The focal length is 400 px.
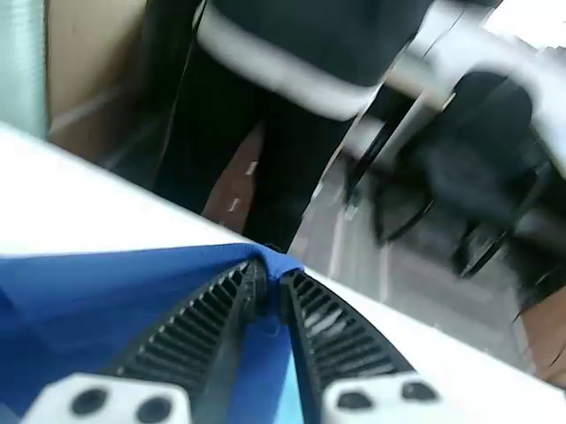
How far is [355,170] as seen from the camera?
205.1 centimetres

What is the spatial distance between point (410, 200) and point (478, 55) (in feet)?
2.503

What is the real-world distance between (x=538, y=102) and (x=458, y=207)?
28.17 inches

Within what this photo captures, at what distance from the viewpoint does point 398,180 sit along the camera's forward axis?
2.065m

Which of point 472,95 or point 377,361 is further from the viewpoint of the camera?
point 472,95

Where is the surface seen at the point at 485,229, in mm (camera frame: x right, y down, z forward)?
(936, 81, 1929)

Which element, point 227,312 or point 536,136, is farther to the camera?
point 536,136

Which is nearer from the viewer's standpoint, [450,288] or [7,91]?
[7,91]

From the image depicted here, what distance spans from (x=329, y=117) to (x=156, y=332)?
2.412 ft

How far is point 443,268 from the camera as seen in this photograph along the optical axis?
5.960 ft

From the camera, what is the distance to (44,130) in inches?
56.62

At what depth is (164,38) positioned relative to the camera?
202.2 centimetres

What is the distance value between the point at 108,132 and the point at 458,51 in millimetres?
1732

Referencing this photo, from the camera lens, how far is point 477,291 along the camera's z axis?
1.789 metres

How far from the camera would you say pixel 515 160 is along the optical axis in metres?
1.836

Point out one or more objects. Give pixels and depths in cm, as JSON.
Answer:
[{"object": "chair", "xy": [478, 159], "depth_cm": 190.0}]

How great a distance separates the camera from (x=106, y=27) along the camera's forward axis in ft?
5.326

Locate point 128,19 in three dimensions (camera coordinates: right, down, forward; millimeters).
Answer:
(-717, -848, 1762)
